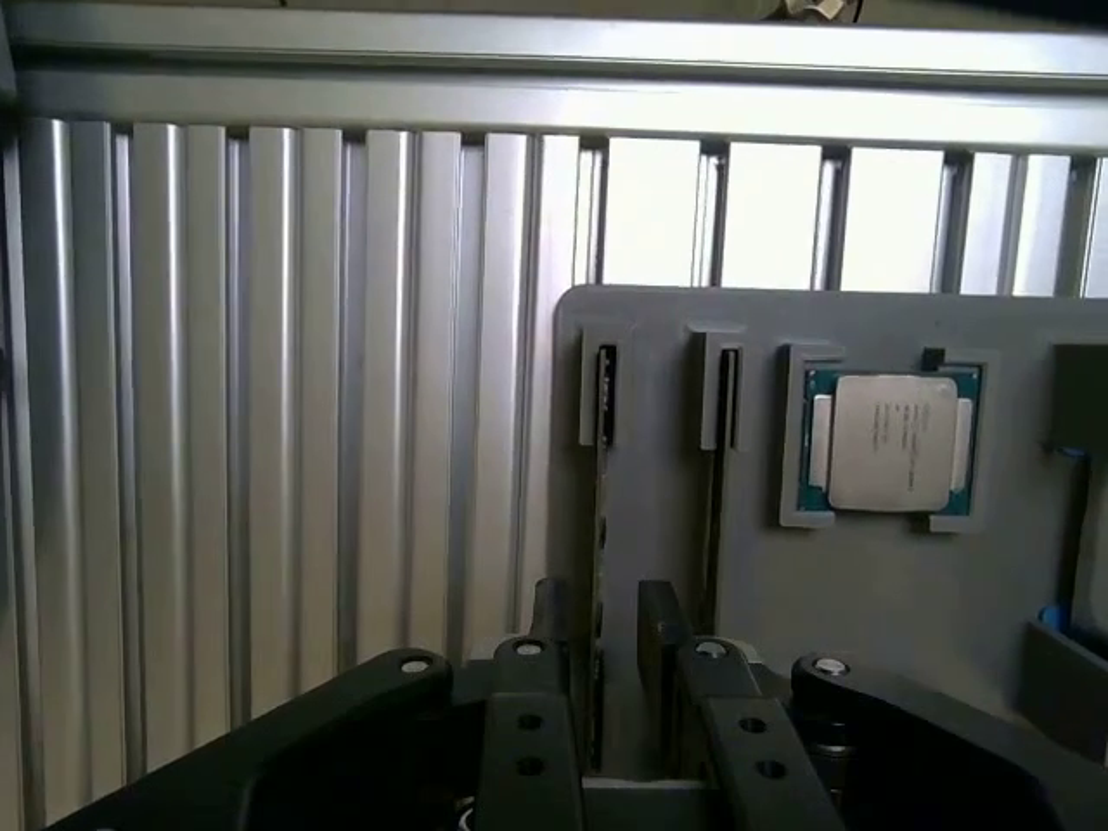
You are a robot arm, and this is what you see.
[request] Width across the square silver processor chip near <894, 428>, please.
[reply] 3.7 cm.
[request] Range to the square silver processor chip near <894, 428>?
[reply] 20.9 cm.
